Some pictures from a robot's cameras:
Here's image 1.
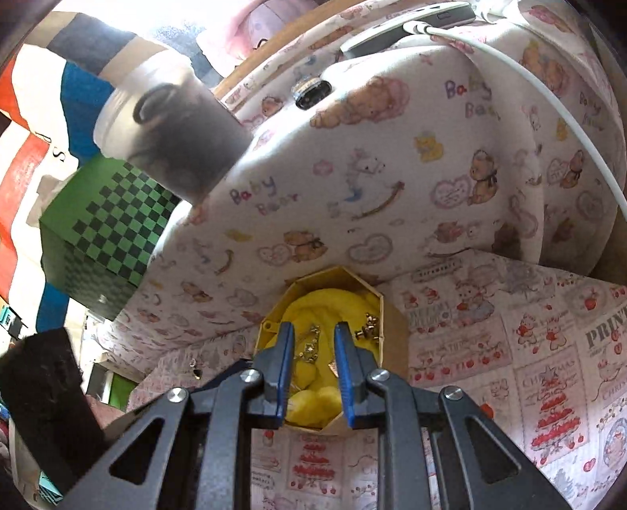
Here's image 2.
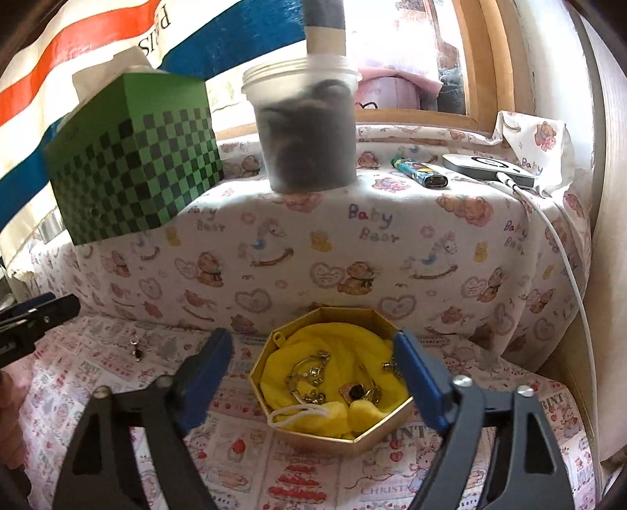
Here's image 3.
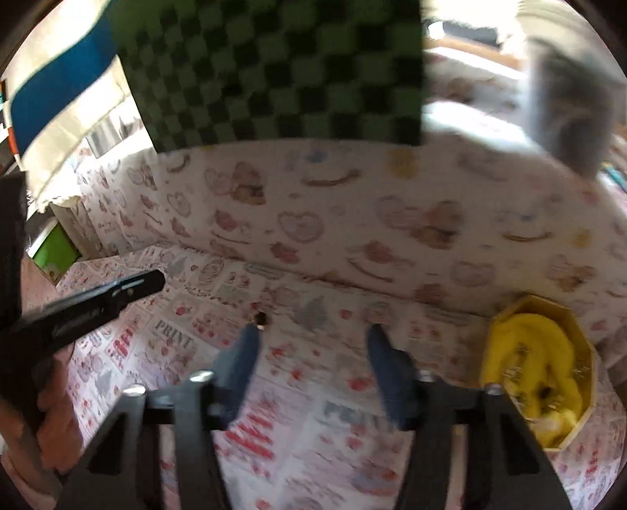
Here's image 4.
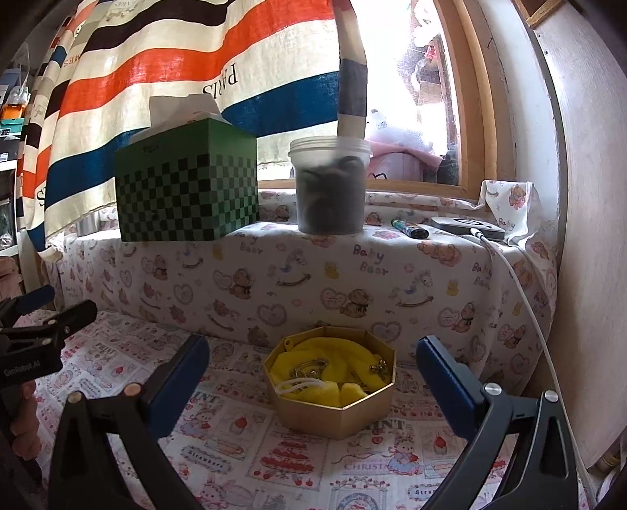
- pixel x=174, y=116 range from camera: 263 millimetres
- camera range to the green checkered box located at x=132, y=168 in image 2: 137 millimetres
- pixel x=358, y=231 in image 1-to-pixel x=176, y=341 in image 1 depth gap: 185 millimetres
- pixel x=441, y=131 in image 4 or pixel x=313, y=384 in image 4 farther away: pixel x=441, y=131 in image 4
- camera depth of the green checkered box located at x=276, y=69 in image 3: 79 millimetres
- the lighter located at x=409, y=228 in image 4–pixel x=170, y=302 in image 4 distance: 327 millimetres
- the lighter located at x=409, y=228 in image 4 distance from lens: 248 millimetres
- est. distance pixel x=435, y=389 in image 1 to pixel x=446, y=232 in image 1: 107 millimetres
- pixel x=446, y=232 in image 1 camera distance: 156 millimetres
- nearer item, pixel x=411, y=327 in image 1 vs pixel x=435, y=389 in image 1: pixel x=435, y=389 in image 1
